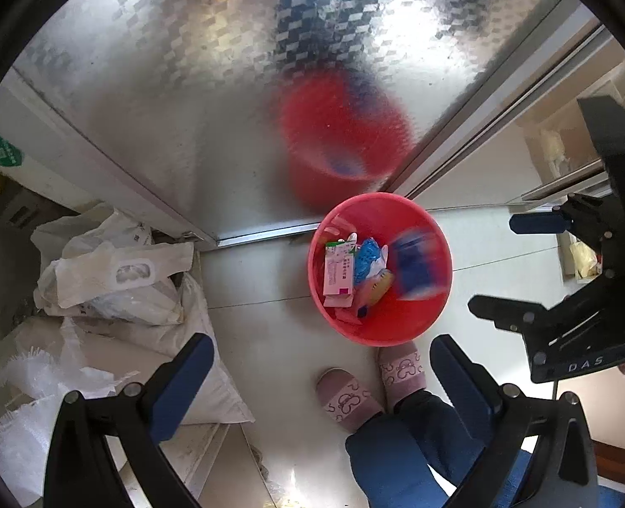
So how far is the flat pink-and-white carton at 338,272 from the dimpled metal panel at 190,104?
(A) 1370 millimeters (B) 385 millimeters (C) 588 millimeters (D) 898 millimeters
(B) 385 millimeters
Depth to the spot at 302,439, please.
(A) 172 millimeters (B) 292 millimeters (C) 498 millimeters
(C) 498 millimeters
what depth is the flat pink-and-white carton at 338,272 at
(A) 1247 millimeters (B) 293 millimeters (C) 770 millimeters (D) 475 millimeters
(D) 475 millimeters
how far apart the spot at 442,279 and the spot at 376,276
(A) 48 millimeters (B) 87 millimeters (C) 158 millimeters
(C) 158 millimeters
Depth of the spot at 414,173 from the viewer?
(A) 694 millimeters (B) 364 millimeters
(B) 364 millimeters
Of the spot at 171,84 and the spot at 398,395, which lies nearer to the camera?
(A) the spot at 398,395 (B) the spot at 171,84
(B) the spot at 171,84
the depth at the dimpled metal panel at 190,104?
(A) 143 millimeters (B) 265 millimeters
(A) 143 millimeters
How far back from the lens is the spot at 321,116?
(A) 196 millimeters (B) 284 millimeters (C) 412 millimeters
(A) 196 millimeters
